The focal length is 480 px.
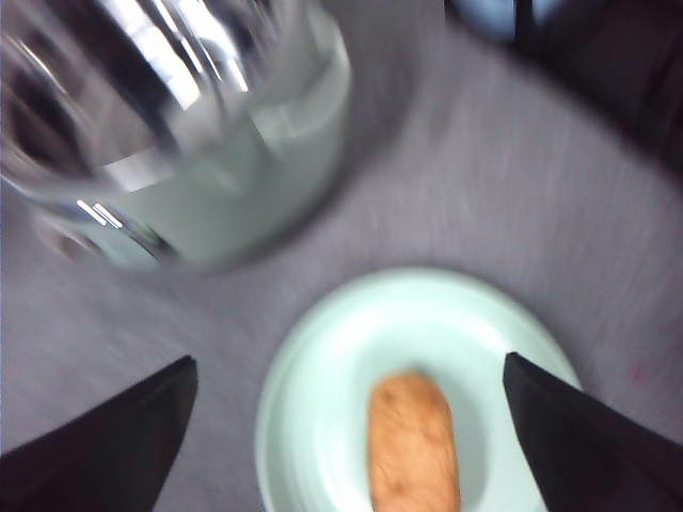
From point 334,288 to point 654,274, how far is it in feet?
0.714

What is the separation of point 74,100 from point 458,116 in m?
0.308

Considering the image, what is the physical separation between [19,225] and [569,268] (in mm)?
476

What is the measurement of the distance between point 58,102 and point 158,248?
159mm

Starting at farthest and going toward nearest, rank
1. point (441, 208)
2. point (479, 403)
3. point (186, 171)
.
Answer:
point (441, 208)
point (479, 403)
point (186, 171)

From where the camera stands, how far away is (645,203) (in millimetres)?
339

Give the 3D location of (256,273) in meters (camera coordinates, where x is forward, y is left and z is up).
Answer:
(0.382, 0.075, -0.015)

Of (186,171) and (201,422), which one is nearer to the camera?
(186,171)

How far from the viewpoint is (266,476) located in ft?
0.989

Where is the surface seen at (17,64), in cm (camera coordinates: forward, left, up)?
(34.8, 24.1, 13.8)

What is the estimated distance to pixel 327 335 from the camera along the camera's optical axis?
0.334 m

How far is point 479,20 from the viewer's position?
367 millimetres

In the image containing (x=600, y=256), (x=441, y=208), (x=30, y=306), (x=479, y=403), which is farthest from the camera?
(x=30, y=306)

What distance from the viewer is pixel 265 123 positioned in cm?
27.7

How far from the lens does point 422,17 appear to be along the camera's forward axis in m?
0.441

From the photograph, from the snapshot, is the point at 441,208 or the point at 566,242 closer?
the point at 566,242

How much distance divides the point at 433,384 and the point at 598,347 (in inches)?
4.41

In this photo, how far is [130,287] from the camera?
0.401 metres

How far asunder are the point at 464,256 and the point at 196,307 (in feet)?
0.692

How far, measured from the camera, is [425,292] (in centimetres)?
32.8

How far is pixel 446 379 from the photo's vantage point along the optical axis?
1.043 feet

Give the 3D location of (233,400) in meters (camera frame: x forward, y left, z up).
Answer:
(0.348, 0.085, -0.105)
